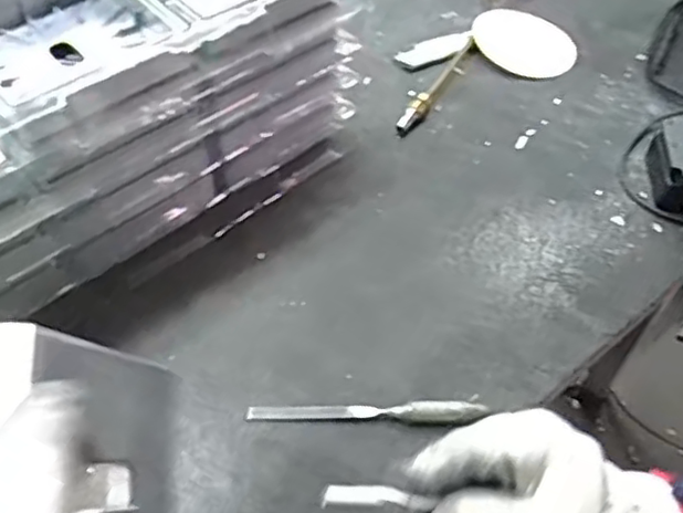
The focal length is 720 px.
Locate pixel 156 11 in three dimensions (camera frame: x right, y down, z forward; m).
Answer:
(-0.138, -0.182, 0.536)

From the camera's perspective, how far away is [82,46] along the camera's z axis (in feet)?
1.81

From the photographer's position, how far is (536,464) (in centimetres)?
40.7

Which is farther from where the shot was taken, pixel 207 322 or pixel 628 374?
pixel 628 374

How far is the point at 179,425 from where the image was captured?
52.5cm

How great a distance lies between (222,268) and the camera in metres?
0.63

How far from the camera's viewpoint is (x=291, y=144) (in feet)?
2.17

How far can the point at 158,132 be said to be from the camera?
54.5 cm

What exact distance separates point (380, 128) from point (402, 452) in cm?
36.5

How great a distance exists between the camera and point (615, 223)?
2.245 ft

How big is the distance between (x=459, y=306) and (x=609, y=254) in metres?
0.16

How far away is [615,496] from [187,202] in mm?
391

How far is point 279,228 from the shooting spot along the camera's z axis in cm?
65.6

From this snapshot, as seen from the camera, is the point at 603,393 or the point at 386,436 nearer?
the point at 386,436

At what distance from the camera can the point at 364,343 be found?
585 mm

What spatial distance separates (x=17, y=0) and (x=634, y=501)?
55.3 centimetres

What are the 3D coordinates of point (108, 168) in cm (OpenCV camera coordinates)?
(-16.8, -6.4, 52.2)

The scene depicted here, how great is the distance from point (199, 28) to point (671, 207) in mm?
457

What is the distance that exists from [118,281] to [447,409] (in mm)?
292

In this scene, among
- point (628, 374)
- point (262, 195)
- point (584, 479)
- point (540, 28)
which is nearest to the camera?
point (584, 479)

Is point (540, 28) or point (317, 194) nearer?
point (317, 194)

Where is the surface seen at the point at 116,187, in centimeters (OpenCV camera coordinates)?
(-16.7, -5.1, 53.5)

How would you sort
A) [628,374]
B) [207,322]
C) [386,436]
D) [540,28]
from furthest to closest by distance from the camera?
[628,374] > [540,28] > [207,322] > [386,436]
